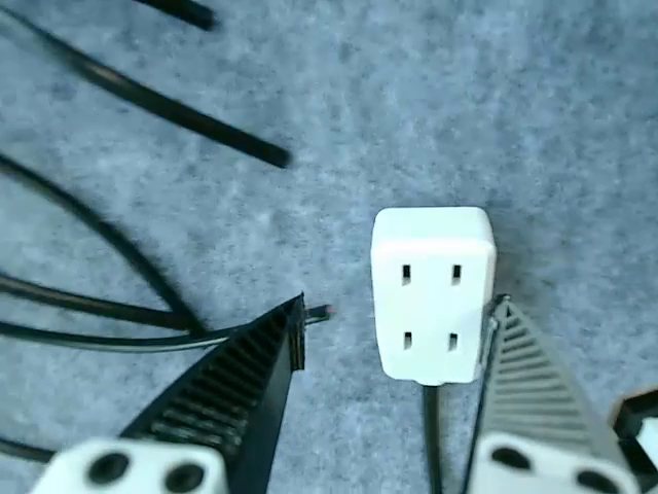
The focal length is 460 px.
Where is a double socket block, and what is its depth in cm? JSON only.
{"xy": [432, 257], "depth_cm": 11.2}
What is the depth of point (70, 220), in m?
0.139
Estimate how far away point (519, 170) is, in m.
0.122
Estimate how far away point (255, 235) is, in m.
0.136
